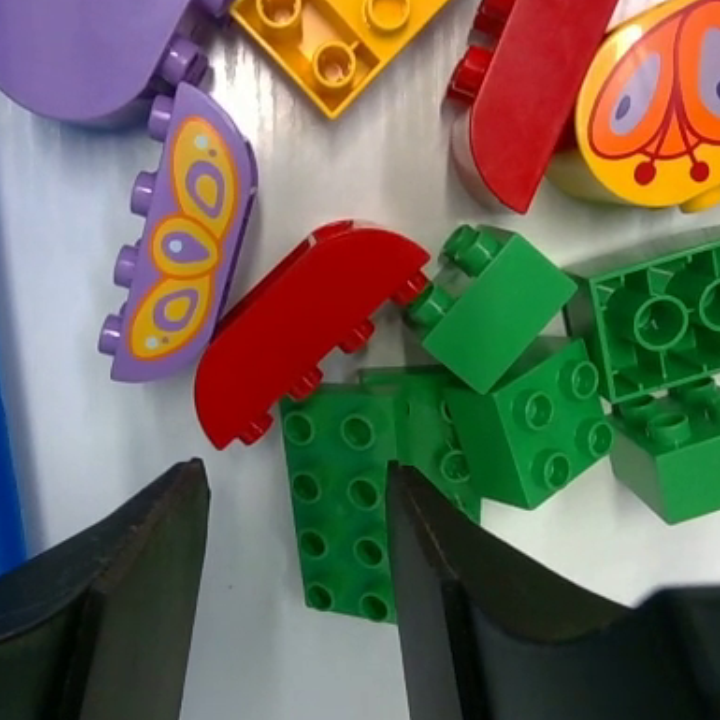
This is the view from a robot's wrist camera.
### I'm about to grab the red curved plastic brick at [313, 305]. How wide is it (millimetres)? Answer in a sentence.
The breadth of the red curved plastic brick at [313, 305] is about 21 mm.

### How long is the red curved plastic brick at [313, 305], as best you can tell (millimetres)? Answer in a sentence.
Lengthwise, the red curved plastic brick at [313, 305] comes in at around 59 mm.

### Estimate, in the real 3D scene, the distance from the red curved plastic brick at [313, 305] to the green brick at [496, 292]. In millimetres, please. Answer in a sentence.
The 3D distance between the red curved plastic brick at [313, 305] and the green brick at [496, 292] comes to 40 mm.

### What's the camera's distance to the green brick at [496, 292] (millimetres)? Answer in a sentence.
The green brick at [496, 292] appears at a camera distance of 158 mm.

